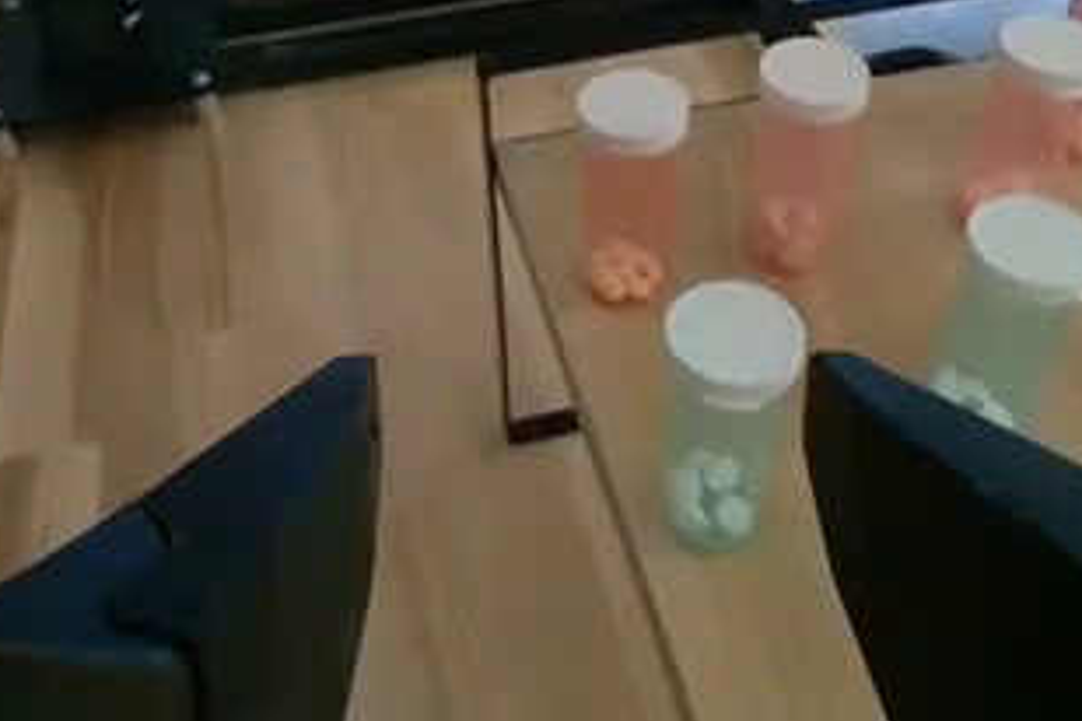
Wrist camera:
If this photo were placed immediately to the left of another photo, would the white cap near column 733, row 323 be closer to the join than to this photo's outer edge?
yes

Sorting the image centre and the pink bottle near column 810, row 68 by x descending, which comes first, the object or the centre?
the object

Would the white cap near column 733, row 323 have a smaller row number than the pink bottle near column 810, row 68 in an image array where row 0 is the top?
no

